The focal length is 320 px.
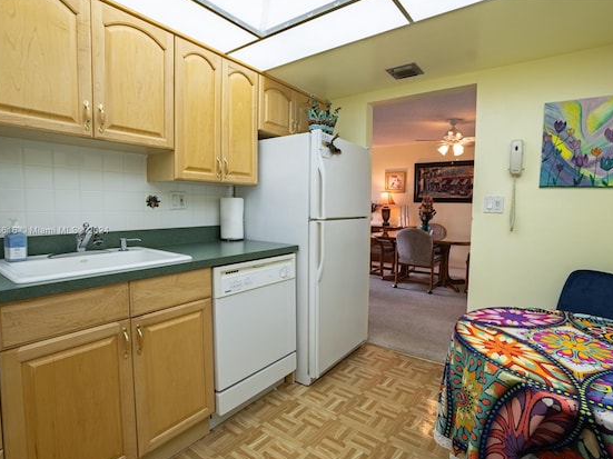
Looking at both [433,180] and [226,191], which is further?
[433,180]

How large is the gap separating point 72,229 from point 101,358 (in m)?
0.79

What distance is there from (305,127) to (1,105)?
1.81m

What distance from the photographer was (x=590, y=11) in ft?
4.81

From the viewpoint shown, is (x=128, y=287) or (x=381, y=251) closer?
(x=128, y=287)

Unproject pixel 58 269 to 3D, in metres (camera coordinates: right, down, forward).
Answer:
(-1.14, 0.19, 1.54)

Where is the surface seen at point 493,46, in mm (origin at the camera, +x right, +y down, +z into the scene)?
(1094, -1070, 1815)

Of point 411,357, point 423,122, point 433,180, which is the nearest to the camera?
point 411,357

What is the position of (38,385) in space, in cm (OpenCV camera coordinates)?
(-88, 51, 110)

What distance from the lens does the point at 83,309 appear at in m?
1.19

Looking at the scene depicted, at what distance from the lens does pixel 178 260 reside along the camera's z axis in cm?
148

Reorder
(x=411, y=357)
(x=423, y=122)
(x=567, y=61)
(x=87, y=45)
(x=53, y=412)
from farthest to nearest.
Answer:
(x=423, y=122) → (x=411, y=357) → (x=567, y=61) → (x=87, y=45) → (x=53, y=412)

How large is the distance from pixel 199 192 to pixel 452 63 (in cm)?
191

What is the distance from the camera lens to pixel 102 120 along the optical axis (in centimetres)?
149

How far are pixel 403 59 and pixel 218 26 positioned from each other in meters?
1.13

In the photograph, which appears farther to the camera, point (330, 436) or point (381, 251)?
point (381, 251)

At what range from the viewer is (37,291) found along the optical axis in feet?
3.51

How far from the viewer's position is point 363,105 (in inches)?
106

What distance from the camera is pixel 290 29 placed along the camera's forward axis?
5.85 ft

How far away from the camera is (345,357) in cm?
245

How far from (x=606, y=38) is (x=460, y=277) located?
13.1ft

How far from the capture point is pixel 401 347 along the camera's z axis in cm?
261

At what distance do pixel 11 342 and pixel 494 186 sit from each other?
8.38ft
